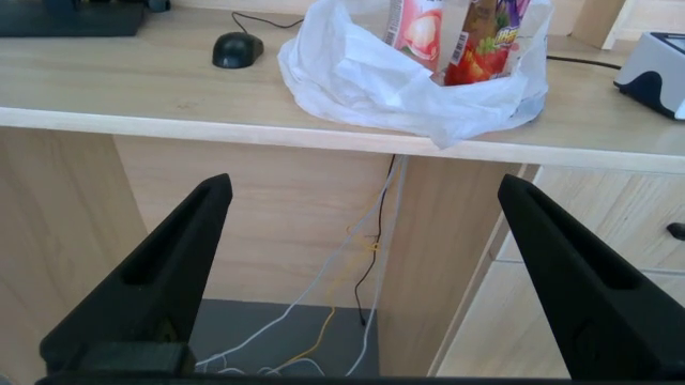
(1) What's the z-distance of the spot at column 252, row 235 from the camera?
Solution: 1023 millimeters
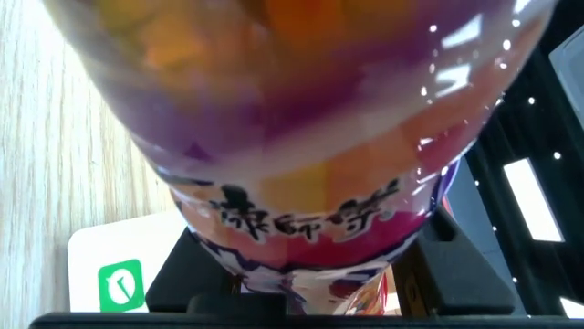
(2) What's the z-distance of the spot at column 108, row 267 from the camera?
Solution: 113 millimeters
